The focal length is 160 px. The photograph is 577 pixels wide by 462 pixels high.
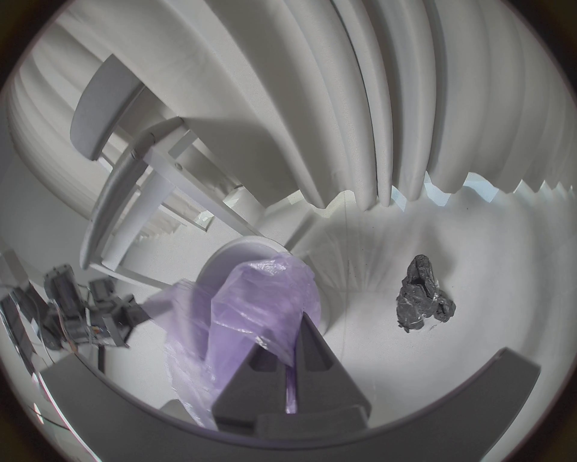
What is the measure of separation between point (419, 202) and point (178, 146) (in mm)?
775

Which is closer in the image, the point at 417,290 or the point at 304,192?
the point at 417,290

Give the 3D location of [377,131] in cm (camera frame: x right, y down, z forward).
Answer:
(15.7, -17.7, 21.9)

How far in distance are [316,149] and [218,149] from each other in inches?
9.99

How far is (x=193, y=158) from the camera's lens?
549mm

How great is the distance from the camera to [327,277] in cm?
39.7

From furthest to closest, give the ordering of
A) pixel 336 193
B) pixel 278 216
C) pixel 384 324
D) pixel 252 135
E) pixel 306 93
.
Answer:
pixel 278 216 > pixel 336 193 > pixel 252 135 > pixel 384 324 > pixel 306 93

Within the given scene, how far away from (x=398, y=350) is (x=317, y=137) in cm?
50.0

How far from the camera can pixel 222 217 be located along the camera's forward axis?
0.284 metres

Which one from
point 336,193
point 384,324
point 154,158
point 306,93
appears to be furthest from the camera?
point 336,193

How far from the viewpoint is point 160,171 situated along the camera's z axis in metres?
0.175

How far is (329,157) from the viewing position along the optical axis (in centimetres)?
34.7

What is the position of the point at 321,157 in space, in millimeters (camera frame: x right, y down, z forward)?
(77, -178, 340)

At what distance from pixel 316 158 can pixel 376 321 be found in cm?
40.2

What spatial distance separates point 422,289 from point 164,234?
1447 millimetres

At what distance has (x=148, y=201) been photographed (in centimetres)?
19.3

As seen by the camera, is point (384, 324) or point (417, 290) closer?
point (417, 290)

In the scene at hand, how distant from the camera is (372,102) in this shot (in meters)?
0.176

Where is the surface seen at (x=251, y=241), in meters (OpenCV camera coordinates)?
(-0.058, 0.013, 0.236)

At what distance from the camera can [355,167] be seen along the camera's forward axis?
0.302 meters

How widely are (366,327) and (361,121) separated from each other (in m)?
0.416

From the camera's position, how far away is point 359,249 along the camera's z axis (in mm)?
391

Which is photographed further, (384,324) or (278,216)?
(278,216)
